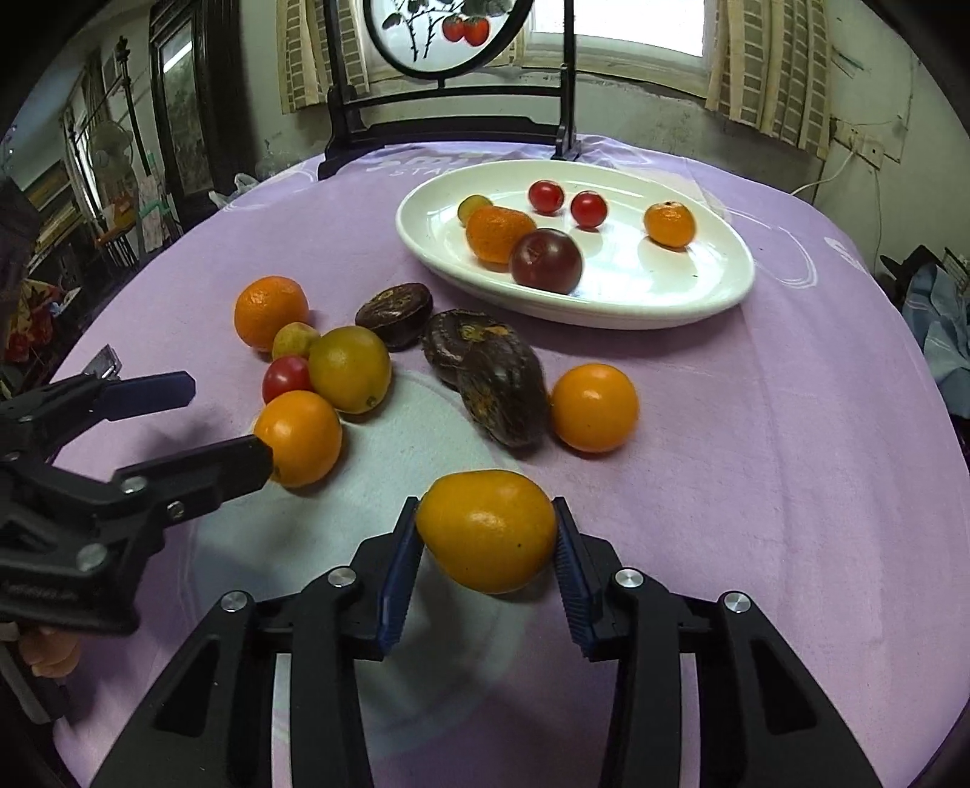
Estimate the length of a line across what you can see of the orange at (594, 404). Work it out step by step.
Physical span ≈ 3.4 cm
Edge pixels: (594, 363), (594, 453)
Apparent span = 453 - 363 = 90 px
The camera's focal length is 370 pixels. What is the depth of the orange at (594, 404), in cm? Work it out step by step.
Distance from the camera = focal length × physical span / apparent span = 370 × 3.4 / 90 = 14.0 cm
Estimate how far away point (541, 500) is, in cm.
10.2
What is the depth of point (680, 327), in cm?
19.5
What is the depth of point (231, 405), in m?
0.172
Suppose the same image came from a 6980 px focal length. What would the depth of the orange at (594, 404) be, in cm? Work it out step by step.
Distance from the camera = focal length × physical span / apparent span = 6980 × 3.4 / 90 = 263.7 cm
